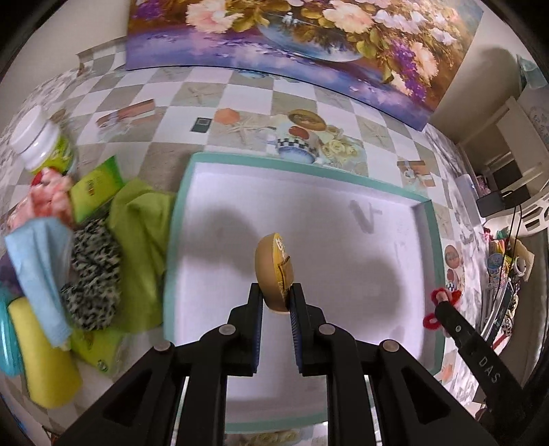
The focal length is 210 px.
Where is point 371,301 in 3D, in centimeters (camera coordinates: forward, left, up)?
(19.4, -10.1, -6.8)

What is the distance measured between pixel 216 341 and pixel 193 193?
0.146 meters

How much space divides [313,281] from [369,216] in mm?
102

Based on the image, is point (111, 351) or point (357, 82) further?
point (357, 82)

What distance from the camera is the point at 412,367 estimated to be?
0.049 m

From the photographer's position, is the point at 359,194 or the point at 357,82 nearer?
the point at 359,194

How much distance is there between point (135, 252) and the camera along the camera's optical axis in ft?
0.444

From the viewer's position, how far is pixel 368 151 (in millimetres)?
257

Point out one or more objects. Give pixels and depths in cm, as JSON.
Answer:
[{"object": "teal-rimmed tray", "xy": [301, 168], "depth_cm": 19.4}]

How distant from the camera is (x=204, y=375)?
0.169 ft

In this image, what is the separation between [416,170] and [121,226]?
396 mm

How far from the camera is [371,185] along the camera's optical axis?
21.4 centimetres

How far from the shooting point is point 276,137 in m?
0.226

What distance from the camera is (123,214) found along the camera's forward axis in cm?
12.9

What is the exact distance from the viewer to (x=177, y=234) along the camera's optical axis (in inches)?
5.90

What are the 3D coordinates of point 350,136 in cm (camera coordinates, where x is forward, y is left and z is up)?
(25.7, -10.8, 13.9)

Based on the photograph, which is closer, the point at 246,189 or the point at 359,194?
the point at 246,189

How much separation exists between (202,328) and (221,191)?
12.3 cm
